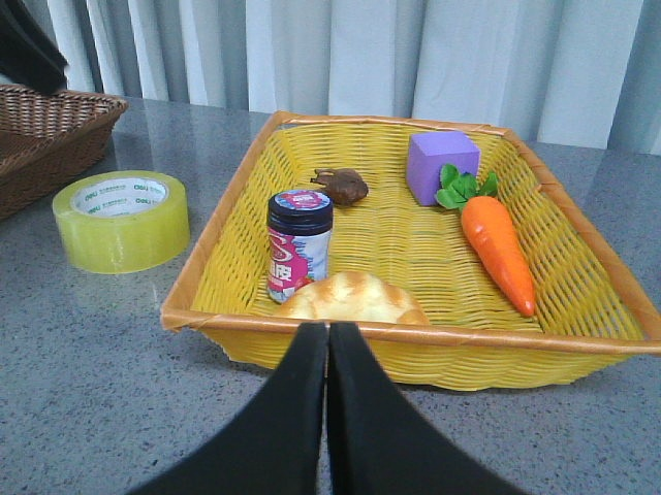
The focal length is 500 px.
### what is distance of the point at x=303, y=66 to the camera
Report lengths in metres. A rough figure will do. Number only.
0.77

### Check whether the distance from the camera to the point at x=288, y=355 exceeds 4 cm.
yes

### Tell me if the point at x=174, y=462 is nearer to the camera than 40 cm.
yes

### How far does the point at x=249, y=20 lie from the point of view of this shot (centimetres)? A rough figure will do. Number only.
73

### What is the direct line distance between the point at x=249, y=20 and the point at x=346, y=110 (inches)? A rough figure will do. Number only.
7

